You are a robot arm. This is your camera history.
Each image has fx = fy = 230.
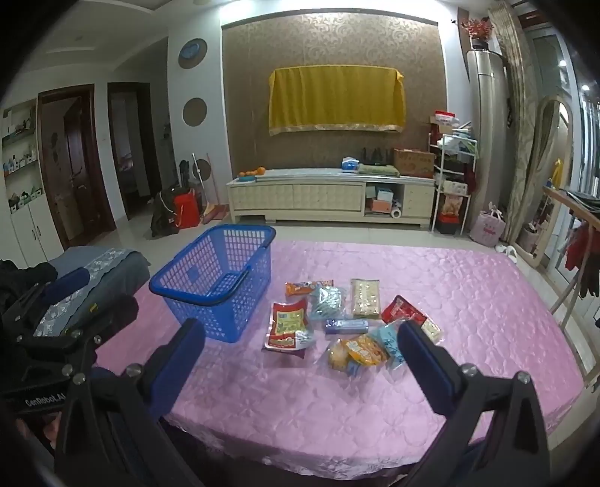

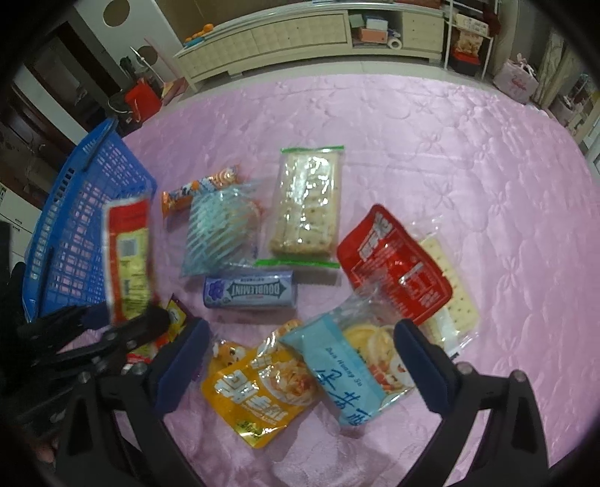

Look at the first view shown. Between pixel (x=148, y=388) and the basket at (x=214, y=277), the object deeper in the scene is the basket at (x=214, y=277).
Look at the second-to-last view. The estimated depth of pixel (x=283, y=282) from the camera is 56.4 centimeters.
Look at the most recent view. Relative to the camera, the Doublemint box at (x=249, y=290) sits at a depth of 18.6 centimeters.
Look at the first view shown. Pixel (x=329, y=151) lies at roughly 189.8 centimeters from the camera.
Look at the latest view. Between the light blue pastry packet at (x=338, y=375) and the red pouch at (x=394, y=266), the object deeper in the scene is the red pouch.
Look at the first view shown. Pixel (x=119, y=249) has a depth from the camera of 78.7 centimeters.
